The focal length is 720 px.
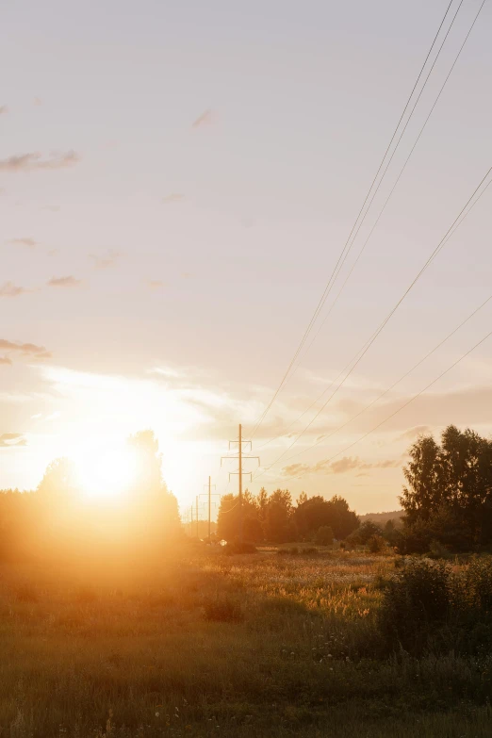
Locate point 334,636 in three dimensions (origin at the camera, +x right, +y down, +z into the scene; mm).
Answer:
(2120, 6441, 17328)

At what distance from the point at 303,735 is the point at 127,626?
34.7ft

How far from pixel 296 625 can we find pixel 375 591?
35.3 feet

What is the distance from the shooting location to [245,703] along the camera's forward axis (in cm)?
1243

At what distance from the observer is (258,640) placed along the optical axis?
17.8 m

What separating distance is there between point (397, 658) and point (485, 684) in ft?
9.03

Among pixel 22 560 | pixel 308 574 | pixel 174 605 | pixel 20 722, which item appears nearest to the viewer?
pixel 20 722

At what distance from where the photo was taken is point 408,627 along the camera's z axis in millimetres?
16781

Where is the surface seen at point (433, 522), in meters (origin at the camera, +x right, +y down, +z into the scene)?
(20.25, 16.63, 77.94)

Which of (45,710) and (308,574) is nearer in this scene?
(45,710)

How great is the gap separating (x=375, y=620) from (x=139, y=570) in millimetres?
25178

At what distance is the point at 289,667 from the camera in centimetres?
1445

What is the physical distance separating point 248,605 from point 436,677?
1178 cm

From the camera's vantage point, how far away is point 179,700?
12.6 meters

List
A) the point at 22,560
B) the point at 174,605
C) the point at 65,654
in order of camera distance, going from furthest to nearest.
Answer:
the point at 22,560
the point at 174,605
the point at 65,654

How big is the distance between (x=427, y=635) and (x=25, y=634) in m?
10.5

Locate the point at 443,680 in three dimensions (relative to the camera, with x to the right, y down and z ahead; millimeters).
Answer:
(3706, 5837, 13516)

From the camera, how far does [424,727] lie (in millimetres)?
10828

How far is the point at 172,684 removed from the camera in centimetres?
1355

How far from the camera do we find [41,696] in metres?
12.6

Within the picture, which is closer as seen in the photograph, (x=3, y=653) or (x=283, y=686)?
(x=283, y=686)

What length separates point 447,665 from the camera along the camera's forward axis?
13828 mm

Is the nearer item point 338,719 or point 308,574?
point 338,719
